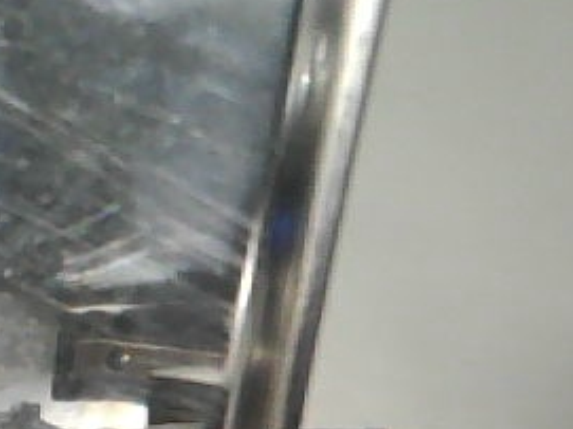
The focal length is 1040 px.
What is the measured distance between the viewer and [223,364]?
0.14 m

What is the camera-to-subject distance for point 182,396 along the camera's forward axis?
0.481 feet

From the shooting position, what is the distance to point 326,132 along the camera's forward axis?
133 mm

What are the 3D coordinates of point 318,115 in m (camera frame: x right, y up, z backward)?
(0.004, 0.013, -0.135)

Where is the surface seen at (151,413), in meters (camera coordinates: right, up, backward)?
(-0.019, -0.028, -0.147)

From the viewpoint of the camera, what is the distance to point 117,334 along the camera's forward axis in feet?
0.49

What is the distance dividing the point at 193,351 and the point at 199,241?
15 millimetres

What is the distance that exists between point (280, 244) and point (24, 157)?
0.152ft

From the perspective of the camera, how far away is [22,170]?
157 millimetres

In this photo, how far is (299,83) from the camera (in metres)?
0.14

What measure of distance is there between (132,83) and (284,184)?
0.03m

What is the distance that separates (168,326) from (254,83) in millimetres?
36

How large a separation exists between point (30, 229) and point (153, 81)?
0.098 feet

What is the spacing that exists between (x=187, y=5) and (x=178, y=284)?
0.04 meters

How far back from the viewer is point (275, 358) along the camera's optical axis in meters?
0.11

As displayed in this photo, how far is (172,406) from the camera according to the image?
0.482 ft

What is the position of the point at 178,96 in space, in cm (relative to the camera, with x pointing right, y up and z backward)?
(-1.5, 1.7, -14.9)

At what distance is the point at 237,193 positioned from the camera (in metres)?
0.14
